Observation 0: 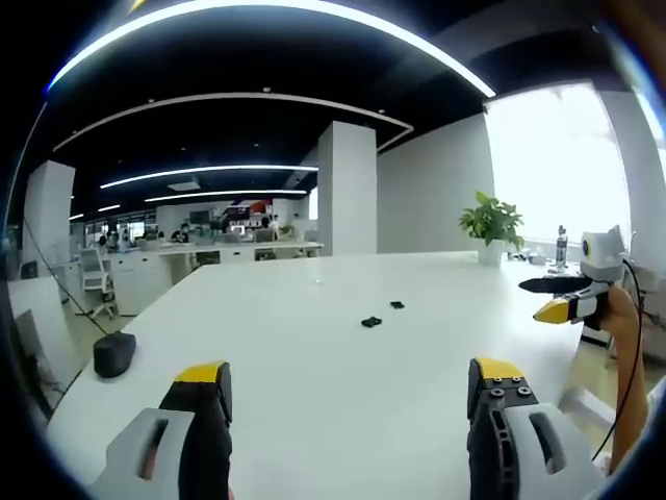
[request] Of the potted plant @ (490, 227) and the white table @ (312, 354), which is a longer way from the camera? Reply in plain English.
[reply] Between the potted plant @ (490, 227) and the white table @ (312, 354), the greater distance from the camera belongs to the potted plant.
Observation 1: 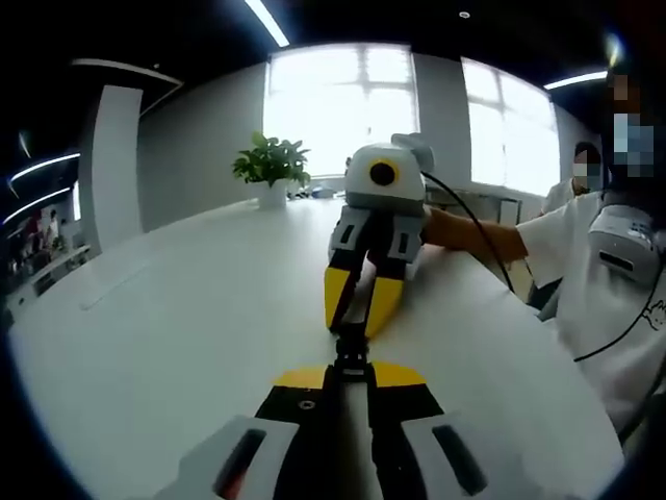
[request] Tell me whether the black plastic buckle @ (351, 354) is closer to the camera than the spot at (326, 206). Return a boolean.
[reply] true
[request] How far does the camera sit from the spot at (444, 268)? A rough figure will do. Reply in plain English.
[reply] The z-distance from the camera to the spot at (444, 268) is 0.3 m.
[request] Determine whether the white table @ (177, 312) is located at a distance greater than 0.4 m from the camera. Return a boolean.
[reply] false
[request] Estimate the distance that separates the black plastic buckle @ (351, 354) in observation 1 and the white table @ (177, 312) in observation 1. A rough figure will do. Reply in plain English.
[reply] The vector from the black plastic buckle @ (351, 354) in observation 1 to the white table @ (177, 312) in observation 1 has a length of 0.2 m.
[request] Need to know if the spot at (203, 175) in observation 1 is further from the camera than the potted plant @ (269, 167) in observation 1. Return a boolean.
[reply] true
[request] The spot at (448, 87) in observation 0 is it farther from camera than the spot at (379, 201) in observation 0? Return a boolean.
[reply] false
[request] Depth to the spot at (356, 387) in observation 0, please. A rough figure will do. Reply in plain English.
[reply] The spot at (356, 387) in observation 0 appears at a camera distance of 0.2 m.
